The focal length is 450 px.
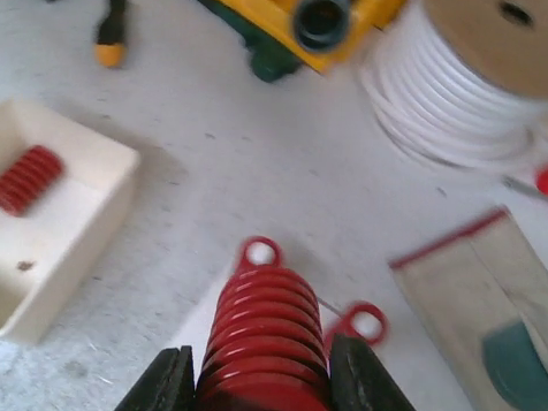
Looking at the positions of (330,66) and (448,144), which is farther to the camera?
(330,66)

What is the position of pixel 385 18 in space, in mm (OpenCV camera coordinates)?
(125, -211, 513)

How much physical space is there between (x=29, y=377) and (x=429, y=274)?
312 millimetres

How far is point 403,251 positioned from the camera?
0.39 metres

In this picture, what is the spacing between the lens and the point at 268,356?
0.281ft

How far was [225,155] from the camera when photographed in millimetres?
404

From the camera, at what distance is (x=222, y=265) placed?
352 mm

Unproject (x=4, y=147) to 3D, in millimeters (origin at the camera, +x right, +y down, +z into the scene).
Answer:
(-203, -43, 324)

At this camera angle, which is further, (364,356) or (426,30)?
(426,30)

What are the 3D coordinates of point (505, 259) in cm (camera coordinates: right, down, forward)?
(19.9, 4.7, 39.3)

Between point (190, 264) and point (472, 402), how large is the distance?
0.23 metres

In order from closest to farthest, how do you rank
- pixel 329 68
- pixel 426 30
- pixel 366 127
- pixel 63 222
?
pixel 63 222
pixel 426 30
pixel 366 127
pixel 329 68

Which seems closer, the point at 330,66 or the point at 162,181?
the point at 162,181

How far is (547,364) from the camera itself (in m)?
0.35

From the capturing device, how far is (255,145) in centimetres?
41.7

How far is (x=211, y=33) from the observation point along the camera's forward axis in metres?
0.48

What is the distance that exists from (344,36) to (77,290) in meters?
0.32

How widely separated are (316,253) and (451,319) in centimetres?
11.9

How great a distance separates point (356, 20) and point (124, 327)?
335 mm

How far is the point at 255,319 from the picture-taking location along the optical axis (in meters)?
0.10

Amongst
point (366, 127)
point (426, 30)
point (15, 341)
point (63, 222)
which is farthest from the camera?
point (366, 127)

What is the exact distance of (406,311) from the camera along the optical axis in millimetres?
367

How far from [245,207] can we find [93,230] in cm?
13.2
